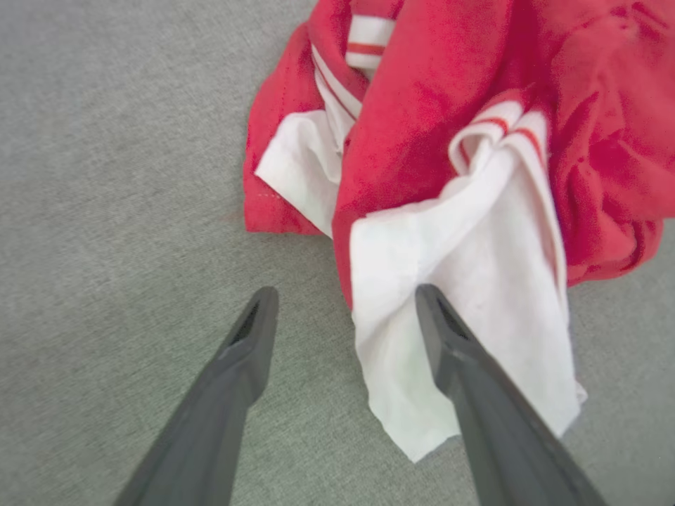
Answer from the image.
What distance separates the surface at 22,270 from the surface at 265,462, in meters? Close to 0.136 m.
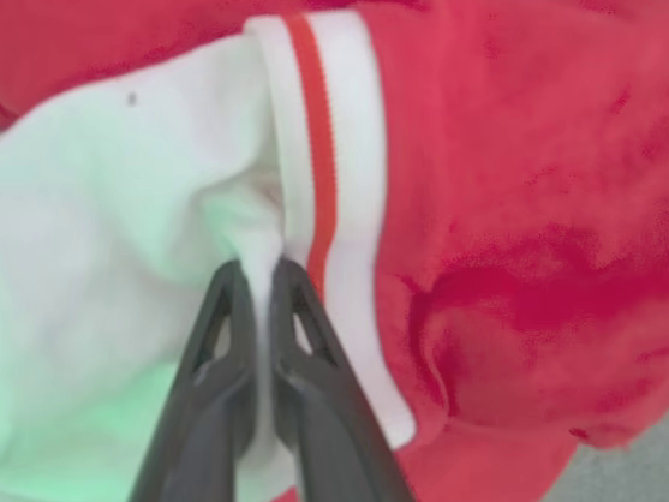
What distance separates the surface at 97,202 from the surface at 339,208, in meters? Close to 0.040 m.
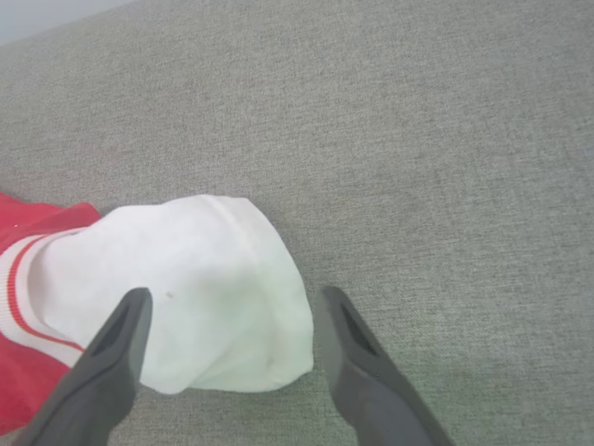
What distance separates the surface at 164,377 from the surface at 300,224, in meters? Close to 0.098 m.
